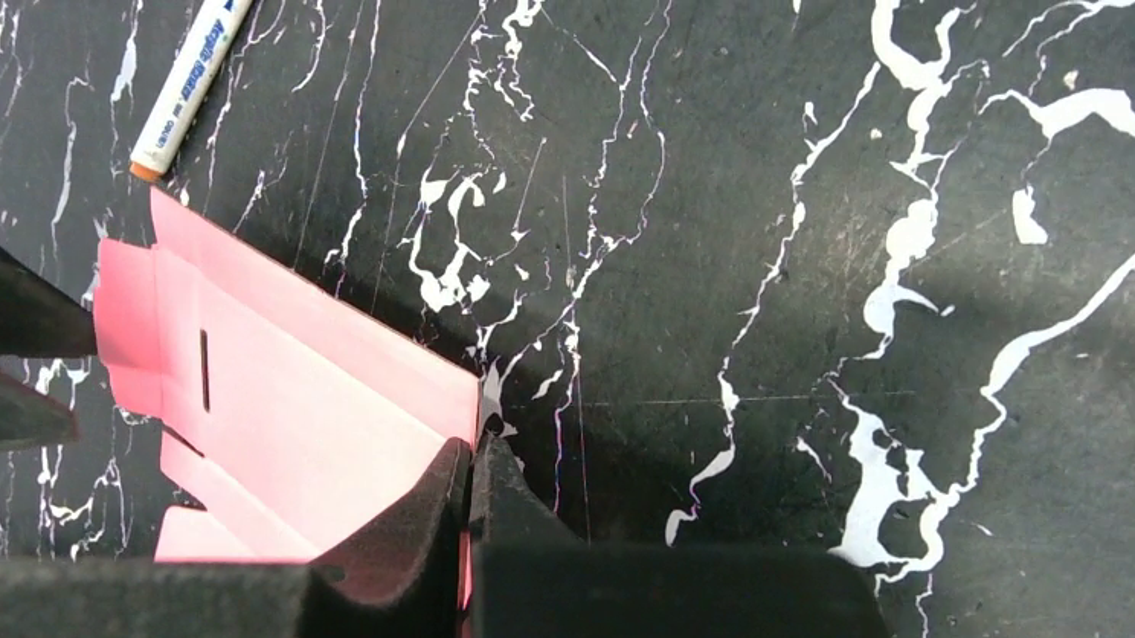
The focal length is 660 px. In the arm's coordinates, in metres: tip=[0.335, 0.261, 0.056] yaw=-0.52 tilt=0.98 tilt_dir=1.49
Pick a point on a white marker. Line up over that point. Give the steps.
White marker: at (157, 144)
Going straight down, the gripper lands at: (558, 432)
Offset right in the picture ≈ -0.166 m
Offset up in the picture ≈ 0.104 m
Picture right, in the arm's axes = (cos(yaw), sin(yaw)) = (cos(-0.52), sin(-0.52)) = (0.868, -0.497)
Picture up, in the arm's axes = (-sin(yaw), cos(yaw)) = (0.497, 0.868)
Move = offset right · picture right + offset up · picture up = -0.166 · (0.868, -0.497) + 0.104 · (0.497, 0.868) = (-0.092, 0.173) m
Target = tip + move = (0.335, 0.261) + (-0.092, 0.173) = (0.243, 0.434) m
Length of the move = √((-0.092)² + 0.173²) = 0.196 m
Lined up already (within 0.02 m)? 0.196 ≥ 0.02, so no
